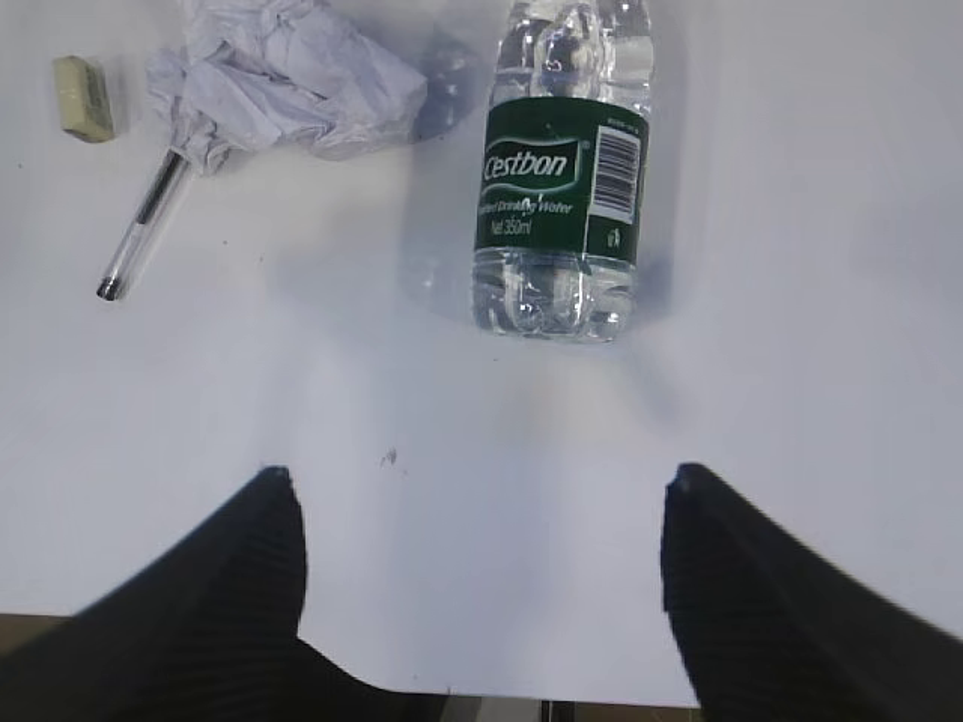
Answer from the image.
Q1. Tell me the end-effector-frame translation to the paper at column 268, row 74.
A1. Move the gripper 7.9cm left, 4.4cm up and 21.6cm forward.

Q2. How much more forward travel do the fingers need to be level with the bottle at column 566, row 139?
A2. The bottle at column 566, row 139 is 16.1cm ahead.

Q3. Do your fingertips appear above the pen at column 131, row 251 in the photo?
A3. Nope.

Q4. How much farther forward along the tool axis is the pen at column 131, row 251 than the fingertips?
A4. The pen at column 131, row 251: 22.8cm.

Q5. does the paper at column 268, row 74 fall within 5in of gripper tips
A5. nope

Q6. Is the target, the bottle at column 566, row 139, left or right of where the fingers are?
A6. Easy: right.

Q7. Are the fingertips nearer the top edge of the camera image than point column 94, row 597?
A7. Yep.

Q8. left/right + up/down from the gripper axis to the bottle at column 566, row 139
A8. You'd move 3.4cm right and 2.8cm up.

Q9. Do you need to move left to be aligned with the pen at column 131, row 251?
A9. yep

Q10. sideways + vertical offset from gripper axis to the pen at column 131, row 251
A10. To center the pen at column 131, row 251 on the tool axis, the gripper moves 15.3cm left and 3.4cm down.

